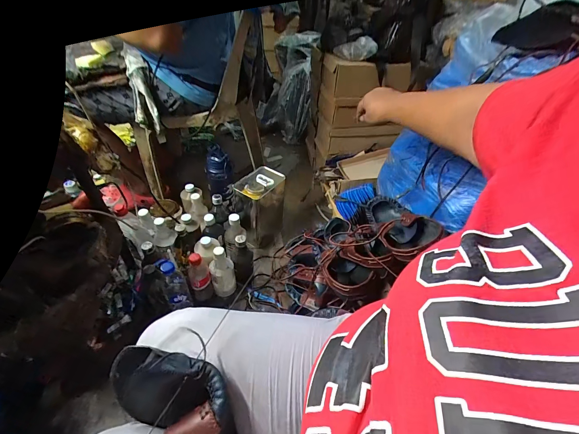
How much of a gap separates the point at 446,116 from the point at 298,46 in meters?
1.33

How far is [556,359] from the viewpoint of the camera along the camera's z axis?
129 mm

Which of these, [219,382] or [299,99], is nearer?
[219,382]

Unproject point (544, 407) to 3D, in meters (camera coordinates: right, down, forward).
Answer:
(0.107, 0.080, 0.121)

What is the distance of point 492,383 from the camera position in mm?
134

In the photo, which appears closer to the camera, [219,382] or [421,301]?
[421,301]

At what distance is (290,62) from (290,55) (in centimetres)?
4.4

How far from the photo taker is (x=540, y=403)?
12.2cm

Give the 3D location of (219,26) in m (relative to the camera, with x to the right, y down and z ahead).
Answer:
(-0.192, -0.518, 0.784)

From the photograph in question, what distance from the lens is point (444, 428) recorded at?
13.5 centimetres

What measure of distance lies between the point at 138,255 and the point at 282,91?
3.336ft

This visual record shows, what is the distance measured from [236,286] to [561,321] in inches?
31.27

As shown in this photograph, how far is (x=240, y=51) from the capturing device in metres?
0.80

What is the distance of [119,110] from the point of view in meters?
0.81

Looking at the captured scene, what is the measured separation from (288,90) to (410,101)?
1.05 meters

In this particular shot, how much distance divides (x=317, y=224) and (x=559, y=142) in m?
0.94

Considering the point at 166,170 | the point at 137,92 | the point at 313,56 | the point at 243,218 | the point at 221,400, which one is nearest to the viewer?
the point at 221,400

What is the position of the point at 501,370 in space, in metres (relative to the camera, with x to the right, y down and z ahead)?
(0.100, 0.072, 0.136)

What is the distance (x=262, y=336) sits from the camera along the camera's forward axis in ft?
1.15

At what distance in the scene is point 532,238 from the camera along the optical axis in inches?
6.66

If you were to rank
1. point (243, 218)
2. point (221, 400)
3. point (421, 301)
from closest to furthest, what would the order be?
point (421, 301) → point (221, 400) → point (243, 218)

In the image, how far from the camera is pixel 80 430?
633 millimetres

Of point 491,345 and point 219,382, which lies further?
point 219,382
